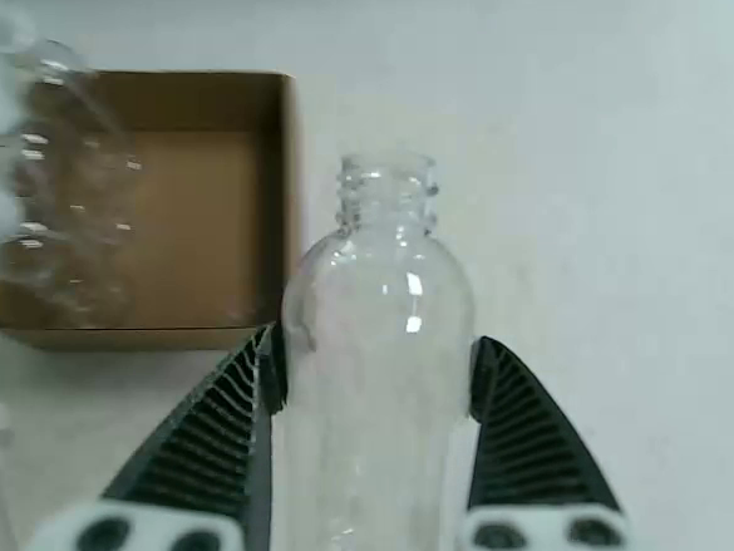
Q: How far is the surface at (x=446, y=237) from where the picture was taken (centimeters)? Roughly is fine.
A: 37 cm
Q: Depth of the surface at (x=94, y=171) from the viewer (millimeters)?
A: 380 mm
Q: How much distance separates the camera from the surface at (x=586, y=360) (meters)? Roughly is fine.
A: 0.34 m
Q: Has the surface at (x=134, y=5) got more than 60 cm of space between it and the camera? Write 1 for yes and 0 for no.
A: 0
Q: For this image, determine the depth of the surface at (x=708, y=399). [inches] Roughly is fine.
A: 13 in
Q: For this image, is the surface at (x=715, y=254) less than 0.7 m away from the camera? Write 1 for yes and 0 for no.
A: 1
